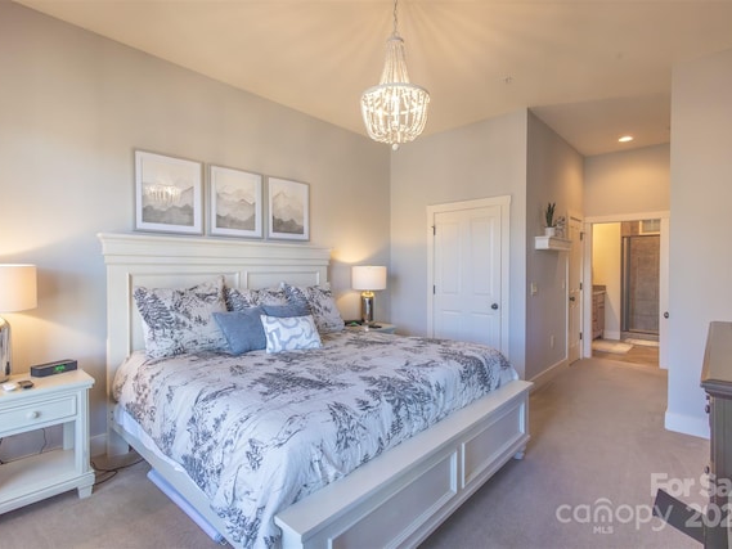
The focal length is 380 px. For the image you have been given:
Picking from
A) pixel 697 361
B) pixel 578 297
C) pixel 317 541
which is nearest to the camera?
pixel 317 541

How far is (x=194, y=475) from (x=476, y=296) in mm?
3345

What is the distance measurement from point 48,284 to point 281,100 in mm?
2480

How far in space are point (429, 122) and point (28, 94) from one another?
345 centimetres

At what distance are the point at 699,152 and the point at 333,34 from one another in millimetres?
2956

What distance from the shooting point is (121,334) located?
2.73 meters

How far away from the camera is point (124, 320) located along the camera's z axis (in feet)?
9.00

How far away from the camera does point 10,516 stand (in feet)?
6.81

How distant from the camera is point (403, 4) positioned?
92.4 inches

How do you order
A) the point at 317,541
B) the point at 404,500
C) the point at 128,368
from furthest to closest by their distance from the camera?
the point at 128,368 → the point at 404,500 → the point at 317,541

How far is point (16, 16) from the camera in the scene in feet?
7.99

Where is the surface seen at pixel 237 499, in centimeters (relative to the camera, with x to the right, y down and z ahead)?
(-47, 82, 141)

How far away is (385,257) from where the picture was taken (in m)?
5.02

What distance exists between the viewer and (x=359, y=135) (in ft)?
15.2

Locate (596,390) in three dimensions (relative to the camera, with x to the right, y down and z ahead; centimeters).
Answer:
(251, 126, 413)

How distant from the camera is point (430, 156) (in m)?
4.71

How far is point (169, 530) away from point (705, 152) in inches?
173

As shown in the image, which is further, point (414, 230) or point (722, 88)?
point (414, 230)

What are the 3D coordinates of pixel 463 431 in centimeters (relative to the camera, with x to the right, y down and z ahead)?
(51, 82, 200)

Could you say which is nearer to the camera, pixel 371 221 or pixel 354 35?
pixel 354 35

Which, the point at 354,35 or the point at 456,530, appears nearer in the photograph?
the point at 456,530

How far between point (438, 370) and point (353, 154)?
10.4 feet

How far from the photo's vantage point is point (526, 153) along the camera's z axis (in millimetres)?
3897
